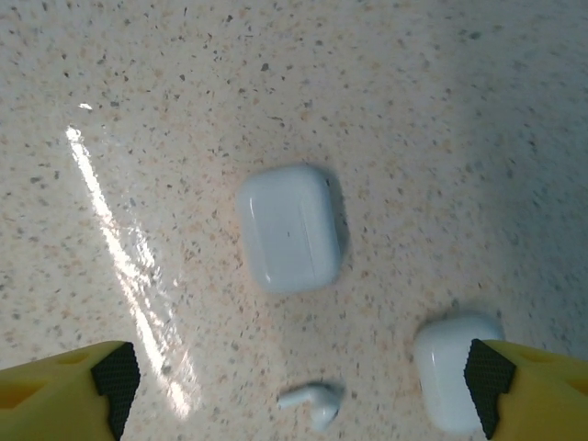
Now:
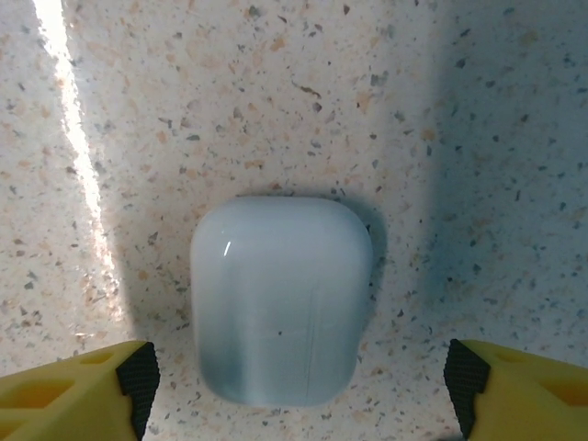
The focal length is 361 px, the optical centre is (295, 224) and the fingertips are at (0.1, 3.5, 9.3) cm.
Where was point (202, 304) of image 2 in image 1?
[246, 240]
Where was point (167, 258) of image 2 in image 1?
[223, 224]
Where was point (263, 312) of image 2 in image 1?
[276, 225]
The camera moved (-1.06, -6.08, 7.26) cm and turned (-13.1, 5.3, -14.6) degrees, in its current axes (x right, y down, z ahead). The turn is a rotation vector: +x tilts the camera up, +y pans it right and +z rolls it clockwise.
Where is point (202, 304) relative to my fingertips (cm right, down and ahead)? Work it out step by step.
Match in image 1: (246, 240)
Lens distortion: small
Without the rotation = (246, 240) rotated by (13.1, -5.3, 14.6) degrees = (219, 139)
Disparity in y = 139 - 304 = -165 px
Pixels from centre = 139 - 224 = -85 px
Depth = (focal length * move down - pixels from centre * move ahead) / disparity = (361 * (-6.08) - (-85) * 7.26) / (-165) = (-2194.88 - (-617.1)) / (-165) = -1577.78 / (-165) = 9.6 cm
Right of the camera = (x - centre x) * depth / focal length = (202 - 295) * 9.6 / 361 = -2.5 cm
Down from the camera = (y - centre y) * depth / focal length = (304 - 224) * 9.6 / 361 = 2.1 cm
Offset = (right, down, depth) - fingertips = (-2.5, 2.1, 9.6) - (0.1, 3.5, 9.3) = (-2.6, -1.4, 0.3) cm
Between the fingers? maybe
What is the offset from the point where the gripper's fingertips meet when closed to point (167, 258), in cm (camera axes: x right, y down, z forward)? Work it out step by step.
Match in image 1: (223, 224)
Lens distortion: small
Without the rotation = (223, 224) rotated by (13.1, -5.3, 14.6) degrees = (198, 116)
Disparity in y = 116 - 258 = -142 px
Pixels from centre = 116 - 224 = -108 px
Depth = (focal length * move down - pixels from centre * move ahead) / disparity = (361 * (-6.08) - (-108) * 7.26) / (-142) = (-2194.88 - (-784.08)) / (-142) = -1410.8 / (-142) = 9.9 cm
Right of the camera = (x - centre x) * depth / focal length = (167 - 295) * 9.9 / 361 = -3.5 cm
Down from the camera = (y - centre y) * depth / focal length = (258 - 224) * 9.9 / 361 = 0.9 cm
Offset = (right, down, depth) - fingertips = (-3.5, 0.9, 9.9) - (0.1, 3.5, 9.3) = (-3.6, -2.6, 0.6) cm
Between the fingers? no
